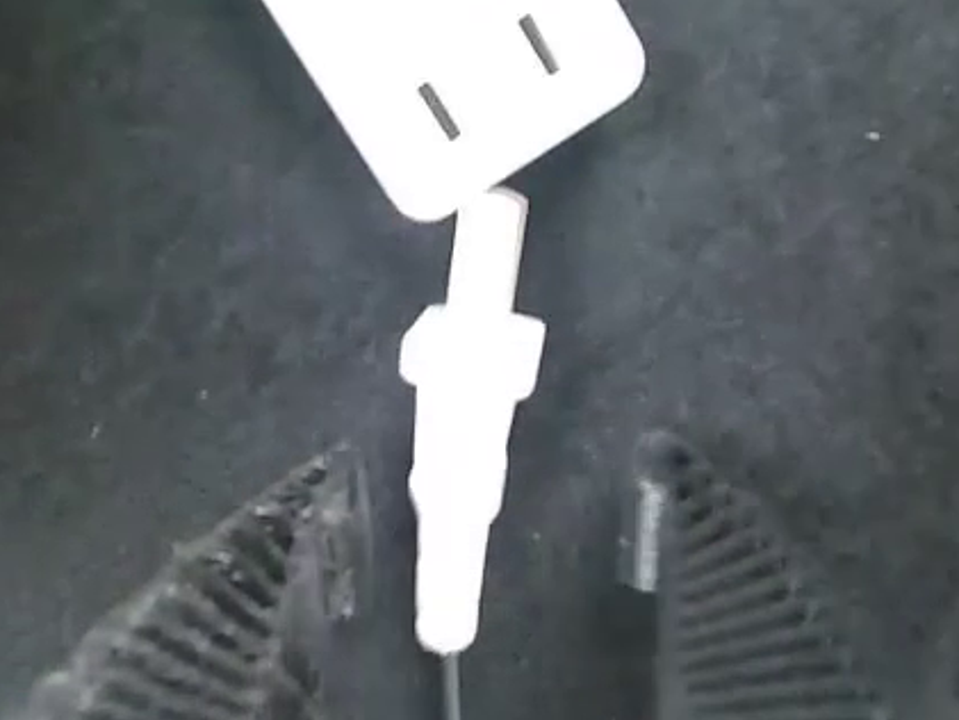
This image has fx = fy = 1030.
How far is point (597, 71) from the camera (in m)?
0.11
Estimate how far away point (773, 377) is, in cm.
13.2
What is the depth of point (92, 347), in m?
0.13
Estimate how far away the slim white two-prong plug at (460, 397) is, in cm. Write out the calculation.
Physical size ≈ 5.5 cm
Opposite edges: (414, 615), (505, 190)
Size in pixels = √((505 − 414)² + (615 − 190)²) = 435 px
Distance from the camera = focal length × physical size ÷ size in pixels = 1030 × 5.5 ÷ 435 = 13.0 cm
